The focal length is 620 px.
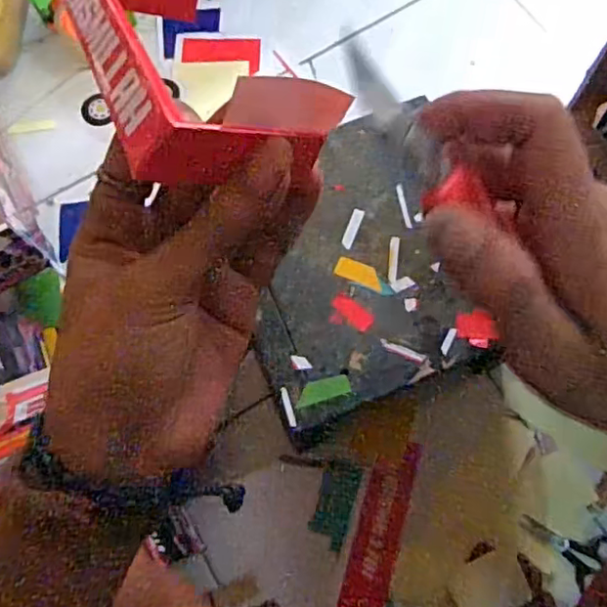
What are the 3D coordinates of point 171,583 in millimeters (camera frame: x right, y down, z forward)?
(-144, 304, 692)

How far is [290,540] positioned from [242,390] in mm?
180

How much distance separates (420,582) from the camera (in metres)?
0.70

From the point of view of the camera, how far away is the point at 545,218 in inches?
7.57

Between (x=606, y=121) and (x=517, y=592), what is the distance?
19.82 inches

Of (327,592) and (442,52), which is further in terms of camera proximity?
(442,52)

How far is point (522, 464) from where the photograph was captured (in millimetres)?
726

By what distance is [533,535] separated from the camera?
2.342 feet

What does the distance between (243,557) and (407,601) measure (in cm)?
18.8

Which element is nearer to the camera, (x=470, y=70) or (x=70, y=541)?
(x=70, y=541)

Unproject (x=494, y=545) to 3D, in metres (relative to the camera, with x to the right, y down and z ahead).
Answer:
(0.216, 0.273, 0.706)

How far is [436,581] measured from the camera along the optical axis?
0.70 metres

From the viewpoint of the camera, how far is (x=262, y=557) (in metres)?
0.72

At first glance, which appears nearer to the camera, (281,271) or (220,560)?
(281,271)

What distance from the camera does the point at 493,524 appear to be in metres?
0.71

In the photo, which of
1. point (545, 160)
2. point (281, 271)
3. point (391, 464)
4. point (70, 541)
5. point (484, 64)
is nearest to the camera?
point (545, 160)

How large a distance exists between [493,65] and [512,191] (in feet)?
2.57

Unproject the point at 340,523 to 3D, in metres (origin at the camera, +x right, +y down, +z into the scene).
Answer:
(0.044, 0.255, 0.729)

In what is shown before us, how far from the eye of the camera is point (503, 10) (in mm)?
904

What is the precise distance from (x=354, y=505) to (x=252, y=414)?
159 millimetres

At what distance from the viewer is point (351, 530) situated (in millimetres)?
727

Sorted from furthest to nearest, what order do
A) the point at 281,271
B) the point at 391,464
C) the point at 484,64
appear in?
the point at 484,64 → the point at 391,464 → the point at 281,271

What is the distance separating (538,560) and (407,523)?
14.9cm
